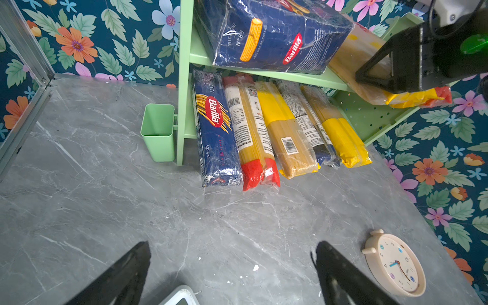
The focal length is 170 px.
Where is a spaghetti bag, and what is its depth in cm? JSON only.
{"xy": [217, 147], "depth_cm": 28.8}
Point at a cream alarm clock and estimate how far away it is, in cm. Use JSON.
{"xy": [394, 263], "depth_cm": 41.6}
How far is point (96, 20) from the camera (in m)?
0.435
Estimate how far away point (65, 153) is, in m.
0.383
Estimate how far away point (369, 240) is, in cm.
45.1
